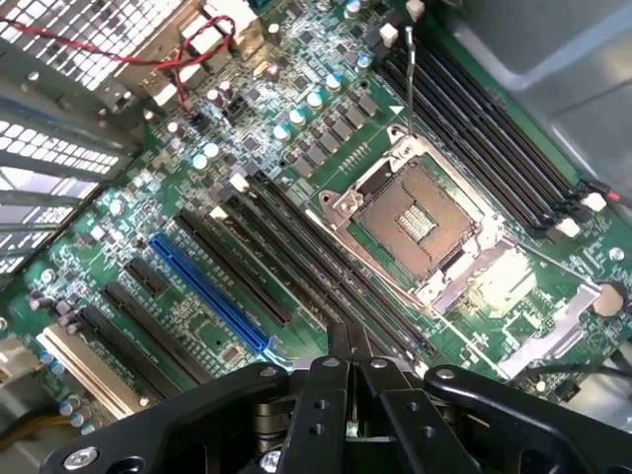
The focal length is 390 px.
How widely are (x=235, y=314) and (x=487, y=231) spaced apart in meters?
0.154

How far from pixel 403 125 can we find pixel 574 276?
0.137 m

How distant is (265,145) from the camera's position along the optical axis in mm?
229

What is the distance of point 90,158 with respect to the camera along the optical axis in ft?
0.629

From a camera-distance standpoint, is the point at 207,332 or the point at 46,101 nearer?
the point at 46,101

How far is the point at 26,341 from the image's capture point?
9.14 inches

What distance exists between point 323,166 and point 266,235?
0.053m

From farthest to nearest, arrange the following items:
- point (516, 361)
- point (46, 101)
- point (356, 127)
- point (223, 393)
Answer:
point (356, 127)
point (516, 361)
point (46, 101)
point (223, 393)

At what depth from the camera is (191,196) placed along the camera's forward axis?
23.0 cm

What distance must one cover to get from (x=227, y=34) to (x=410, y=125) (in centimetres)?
10.8

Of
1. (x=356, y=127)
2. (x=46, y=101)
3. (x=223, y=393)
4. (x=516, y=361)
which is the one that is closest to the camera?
(x=223, y=393)

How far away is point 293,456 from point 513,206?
20.6cm

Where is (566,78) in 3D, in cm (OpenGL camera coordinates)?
(12.2, 7.9, -18.7)

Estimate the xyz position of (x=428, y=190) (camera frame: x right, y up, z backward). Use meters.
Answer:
(0.066, 0.030, -0.228)

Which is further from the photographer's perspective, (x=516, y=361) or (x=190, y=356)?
(x=190, y=356)

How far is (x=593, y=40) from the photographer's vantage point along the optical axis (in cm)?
16.1

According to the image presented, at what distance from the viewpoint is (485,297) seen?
232 millimetres

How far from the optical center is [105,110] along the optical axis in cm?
20.6

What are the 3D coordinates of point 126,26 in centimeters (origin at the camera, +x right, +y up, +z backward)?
(-8.4, 9.6, -17.2)

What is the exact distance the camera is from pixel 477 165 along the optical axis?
0.743 ft

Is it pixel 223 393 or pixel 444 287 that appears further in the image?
pixel 444 287

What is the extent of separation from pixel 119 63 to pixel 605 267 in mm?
293

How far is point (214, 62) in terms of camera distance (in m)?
0.215
